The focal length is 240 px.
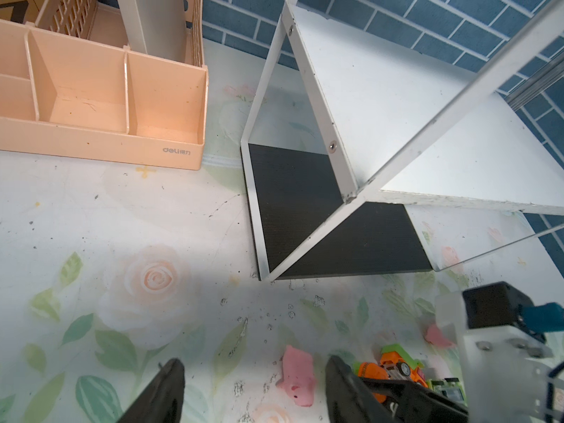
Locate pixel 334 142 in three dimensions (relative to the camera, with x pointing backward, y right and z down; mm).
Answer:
(-156, 31, -40)

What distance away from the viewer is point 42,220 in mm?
205

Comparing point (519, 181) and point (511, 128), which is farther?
point (511, 128)

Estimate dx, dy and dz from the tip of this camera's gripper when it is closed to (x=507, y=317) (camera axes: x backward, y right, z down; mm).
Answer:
(-58, 140, 1)

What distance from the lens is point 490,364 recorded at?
0.485 ft

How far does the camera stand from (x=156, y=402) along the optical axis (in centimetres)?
6.1

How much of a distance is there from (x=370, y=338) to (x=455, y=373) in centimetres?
13.2

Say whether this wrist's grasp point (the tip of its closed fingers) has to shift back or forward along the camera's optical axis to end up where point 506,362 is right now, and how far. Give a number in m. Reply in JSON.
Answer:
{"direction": "forward", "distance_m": 0.054}

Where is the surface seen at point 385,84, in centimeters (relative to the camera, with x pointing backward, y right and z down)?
(-21.4, 8.4, -9.7)

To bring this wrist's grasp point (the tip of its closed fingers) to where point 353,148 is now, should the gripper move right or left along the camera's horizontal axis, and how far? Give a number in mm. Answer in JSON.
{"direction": "right", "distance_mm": 54}

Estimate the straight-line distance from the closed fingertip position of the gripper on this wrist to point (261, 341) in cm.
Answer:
16.7

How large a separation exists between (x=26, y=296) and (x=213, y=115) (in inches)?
11.85

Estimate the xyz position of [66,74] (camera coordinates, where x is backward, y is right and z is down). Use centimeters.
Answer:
(-22.8, -22.3, -13.3)

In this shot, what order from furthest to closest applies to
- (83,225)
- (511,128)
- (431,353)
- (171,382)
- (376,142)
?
(431,353) → (511,128) → (83,225) → (376,142) → (171,382)

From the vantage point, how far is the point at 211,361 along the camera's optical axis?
0.213m

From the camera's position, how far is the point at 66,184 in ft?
0.752

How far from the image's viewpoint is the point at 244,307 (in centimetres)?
25.0

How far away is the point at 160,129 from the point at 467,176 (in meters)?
0.324

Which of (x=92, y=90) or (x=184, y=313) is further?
(x=92, y=90)

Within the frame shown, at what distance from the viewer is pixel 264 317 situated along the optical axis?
0.254 m

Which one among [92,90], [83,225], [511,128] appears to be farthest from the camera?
[511,128]

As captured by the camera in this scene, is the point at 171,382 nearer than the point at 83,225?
Yes

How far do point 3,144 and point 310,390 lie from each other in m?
0.390

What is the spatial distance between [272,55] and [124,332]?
29.3 cm

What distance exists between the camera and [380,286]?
343 millimetres

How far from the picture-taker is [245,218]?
0.302 metres

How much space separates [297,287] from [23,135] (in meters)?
0.324
